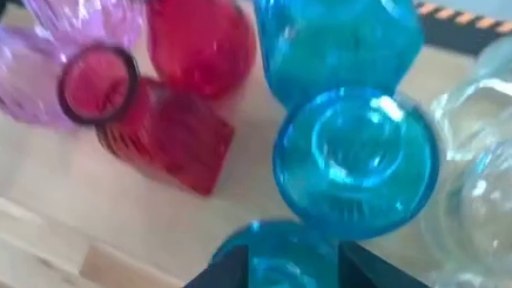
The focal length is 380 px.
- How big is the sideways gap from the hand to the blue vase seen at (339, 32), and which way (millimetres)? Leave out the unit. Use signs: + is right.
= +22
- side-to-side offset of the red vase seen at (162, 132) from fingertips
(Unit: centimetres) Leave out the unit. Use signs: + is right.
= -5.7
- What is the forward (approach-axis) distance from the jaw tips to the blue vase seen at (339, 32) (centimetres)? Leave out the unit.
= 7.1
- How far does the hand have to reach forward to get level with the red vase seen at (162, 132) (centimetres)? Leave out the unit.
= 8.8
